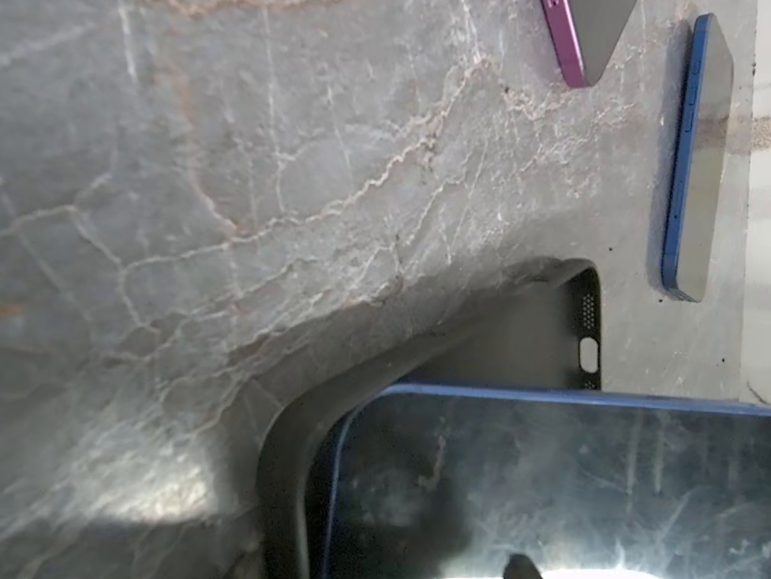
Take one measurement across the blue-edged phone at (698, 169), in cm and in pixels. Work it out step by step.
Real span ≈ 14.7 cm
Edges: (682, 298), (717, 21)
Apparent span = √((717 - 682)² + (298 - 21)²) = 279 px
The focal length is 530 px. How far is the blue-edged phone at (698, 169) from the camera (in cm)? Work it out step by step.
Depth = focal length · real span / apparent span = 530 · 14.7 / 279 = 27.9 cm
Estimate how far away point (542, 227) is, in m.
0.178
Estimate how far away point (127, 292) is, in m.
0.079
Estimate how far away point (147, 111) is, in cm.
7.9
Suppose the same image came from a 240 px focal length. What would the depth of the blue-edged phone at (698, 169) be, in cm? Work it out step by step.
Depth = focal length · real span / apparent span = 240 · 14.7 / 279 = 12.6 cm
